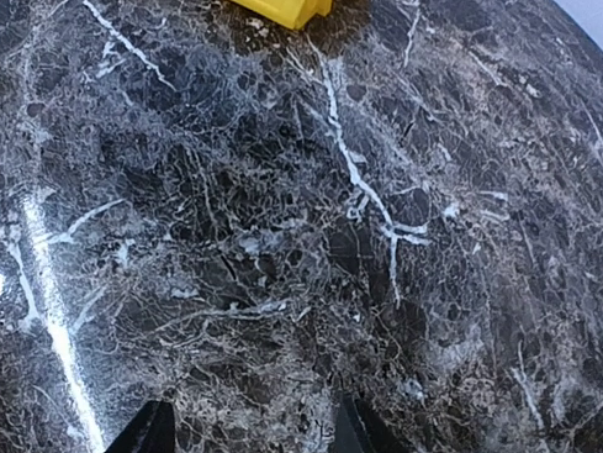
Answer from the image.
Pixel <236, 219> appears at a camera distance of 10.3 in.
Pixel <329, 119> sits 11.8 in from the camera.
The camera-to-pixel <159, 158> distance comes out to 10.8 in.
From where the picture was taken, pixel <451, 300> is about 10.0 in away.
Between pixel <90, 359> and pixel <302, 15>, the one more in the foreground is pixel <90, 359>.
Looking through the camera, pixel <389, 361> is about 9.3 in away.
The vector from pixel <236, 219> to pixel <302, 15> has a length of 6.7 in.
